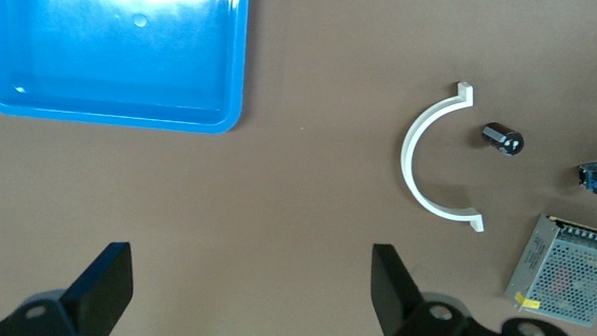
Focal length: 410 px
### If only the gripper can be moved, which way, left or right, should it go in the camera image to line up with the capacitor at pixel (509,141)?
[A] left [B] right
B

### A card covers exactly one half of the image, left or right. Which half must it be if the capacitor is hidden?
[A] right [B] left
A

